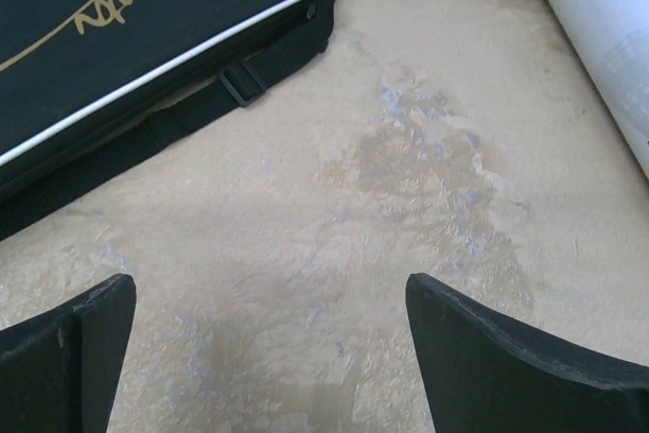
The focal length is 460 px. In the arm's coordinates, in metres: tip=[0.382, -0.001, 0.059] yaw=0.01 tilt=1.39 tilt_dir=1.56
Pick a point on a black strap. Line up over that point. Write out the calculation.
Black strap: pixel (251, 74)
Spot straight below the gripper: (258, 333)
Offset right in the picture ≈ -0.008 m
Offset up in the picture ≈ 0.138 m
Picture right, in the arm's axes = (cos(yaw), sin(yaw)) = (cos(0.01), sin(0.01)) = (1.000, 0.010)
Picture up, in the arm's axes = (-sin(yaw), cos(yaw)) = (-0.010, 1.000)
Move = offset right × picture right + offset up × picture up = -0.008 × (1.000, 0.010) + 0.138 × (-0.010, 1.000) = (-0.009, 0.138) m
Goal = tip + move = (0.382, -0.001) + (-0.009, 0.138) = (0.373, 0.137) m
Length of the move = √((-0.009)² + 0.138²) = 0.138 m
Lined up before the move (within 0.02 m)? 0.138 ≥ 0.02, so no
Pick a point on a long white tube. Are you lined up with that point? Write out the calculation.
Long white tube: pixel (635, 16)
Spot straight below the gripper: (258, 333)
Offset right in the picture ≈ 0.211 m
Offset up in the picture ≈ 0.177 m
Picture right, in the arm's axes = (cos(yaw), sin(yaw)) = (cos(0.01), sin(0.01)) = (1.000, 0.010)
Picture up, in the arm's axes = (-sin(yaw), cos(yaw)) = (-0.010, 1.000)
Move = offset right × picture right + offset up × picture up = 0.211 × (1.000, 0.010) + 0.177 × (-0.010, 1.000) = (0.209, 0.179) m
Goal = tip + move = (0.382, -0.001) + (0.209, 0.179) = (0.591, 0.178) m
Length of the move = √(0.209² + 0.179²) = 0.275 m
Lined up (within 0.02 m)? 0.275 ≥ 0.02, so no
